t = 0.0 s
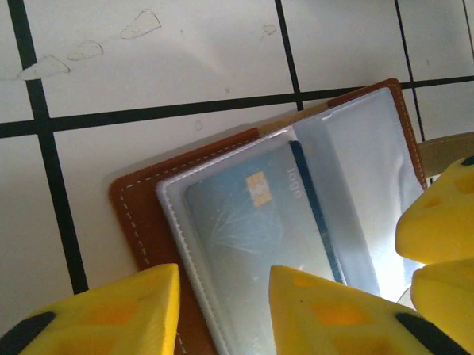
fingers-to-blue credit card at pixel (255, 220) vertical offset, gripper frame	up: 0.008 m
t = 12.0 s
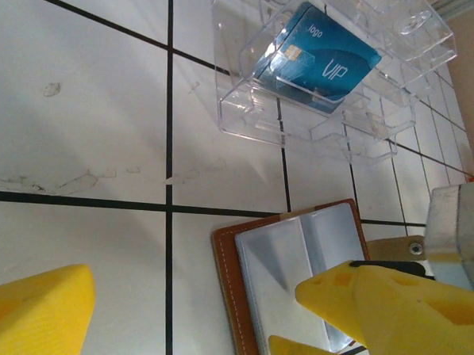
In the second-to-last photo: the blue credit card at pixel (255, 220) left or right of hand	right
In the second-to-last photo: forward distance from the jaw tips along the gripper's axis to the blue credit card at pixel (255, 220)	0.020 m
